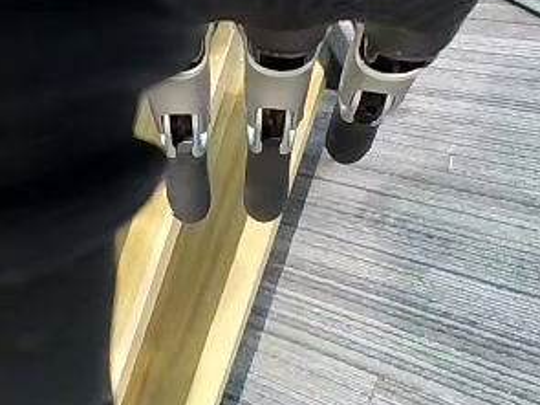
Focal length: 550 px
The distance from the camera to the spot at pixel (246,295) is five hundred fifty millimetres.
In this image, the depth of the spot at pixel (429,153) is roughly six hundred millimetres.
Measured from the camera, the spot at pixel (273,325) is six hundred twenty-five millimetres away.
